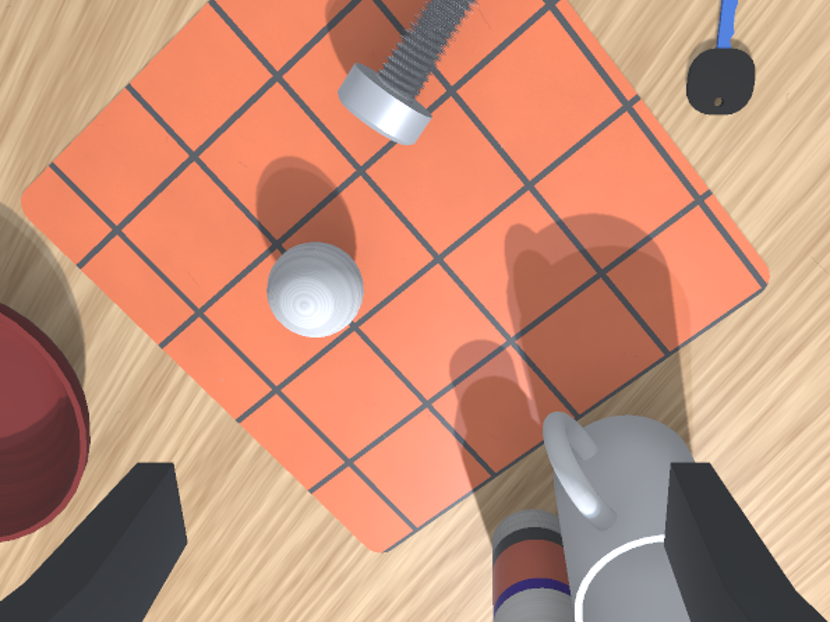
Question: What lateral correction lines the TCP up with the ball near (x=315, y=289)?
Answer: 60 millimeters left

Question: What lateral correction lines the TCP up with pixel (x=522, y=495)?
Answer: 32 millimeters right

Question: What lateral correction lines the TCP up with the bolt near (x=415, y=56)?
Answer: 19 millimeters left

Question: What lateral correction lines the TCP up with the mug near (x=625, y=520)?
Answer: 68 millimeters right

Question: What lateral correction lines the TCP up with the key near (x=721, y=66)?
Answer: 108 millimeters right

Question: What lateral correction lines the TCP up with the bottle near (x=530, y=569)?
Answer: 34 millimeters right

